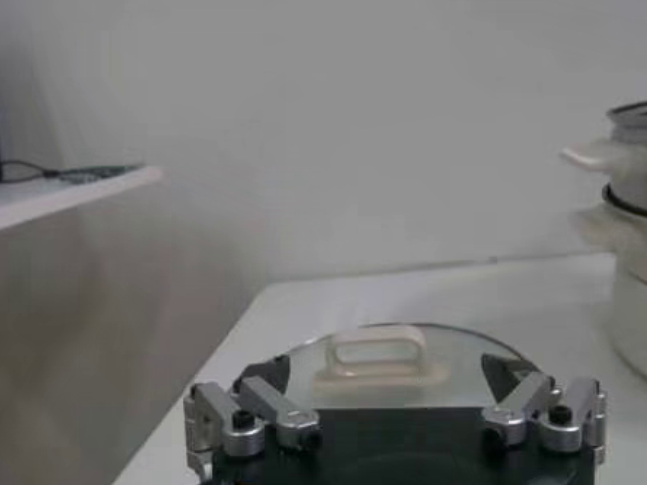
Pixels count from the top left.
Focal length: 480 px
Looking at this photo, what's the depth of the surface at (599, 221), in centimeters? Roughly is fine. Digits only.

38

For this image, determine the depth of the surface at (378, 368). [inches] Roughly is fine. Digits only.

16

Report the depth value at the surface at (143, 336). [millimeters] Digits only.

866

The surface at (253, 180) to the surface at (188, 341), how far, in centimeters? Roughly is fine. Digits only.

32

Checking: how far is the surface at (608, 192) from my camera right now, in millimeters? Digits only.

407

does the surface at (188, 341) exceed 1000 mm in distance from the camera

no

